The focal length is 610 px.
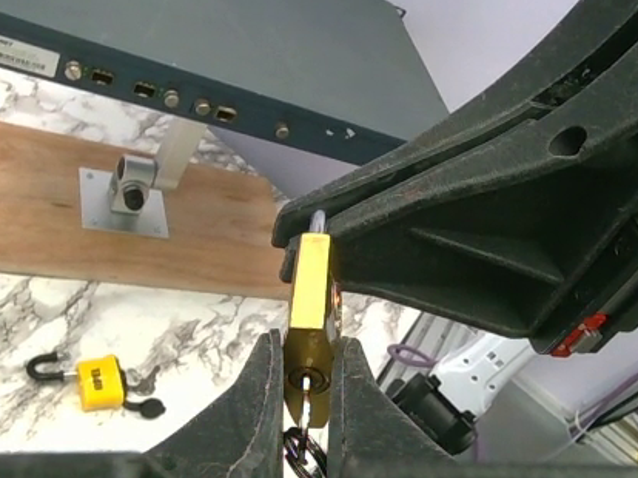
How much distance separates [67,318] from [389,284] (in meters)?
0.527

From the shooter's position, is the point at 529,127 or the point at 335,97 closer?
the point at 529,127

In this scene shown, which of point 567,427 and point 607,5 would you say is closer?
point 607,5

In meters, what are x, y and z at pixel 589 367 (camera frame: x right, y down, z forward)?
(0.397, 0.189, 0.859)

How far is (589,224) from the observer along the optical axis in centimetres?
16.0

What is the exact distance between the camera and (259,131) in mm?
499

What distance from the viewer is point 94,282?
66.4 cm

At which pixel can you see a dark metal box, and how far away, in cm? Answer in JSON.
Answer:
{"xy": [185, 6], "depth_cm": 50.2}

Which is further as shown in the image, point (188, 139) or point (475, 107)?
point (188, 139)

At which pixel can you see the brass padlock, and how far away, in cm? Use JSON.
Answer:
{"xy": [310, 302], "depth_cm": 13.6}

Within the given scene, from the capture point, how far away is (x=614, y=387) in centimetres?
84.9

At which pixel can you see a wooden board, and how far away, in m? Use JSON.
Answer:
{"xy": [0, 199], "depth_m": 0.663}

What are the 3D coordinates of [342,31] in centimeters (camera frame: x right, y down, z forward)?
(2.5, -21.1, 63.0)

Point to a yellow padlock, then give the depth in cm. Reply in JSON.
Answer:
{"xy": [99, 381], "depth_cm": 56.2}

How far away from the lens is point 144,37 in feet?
1.458

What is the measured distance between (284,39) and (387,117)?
116 millimetres

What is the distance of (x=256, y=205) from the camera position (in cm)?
86.7

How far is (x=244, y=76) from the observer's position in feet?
1.566

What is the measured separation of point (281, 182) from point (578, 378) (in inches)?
21.19

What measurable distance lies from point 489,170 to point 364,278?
0.153ft

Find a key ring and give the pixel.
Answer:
[304, 455]

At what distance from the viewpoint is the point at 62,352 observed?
59.1cm

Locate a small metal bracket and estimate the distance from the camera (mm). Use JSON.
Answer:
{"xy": [125, 190], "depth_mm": 702}
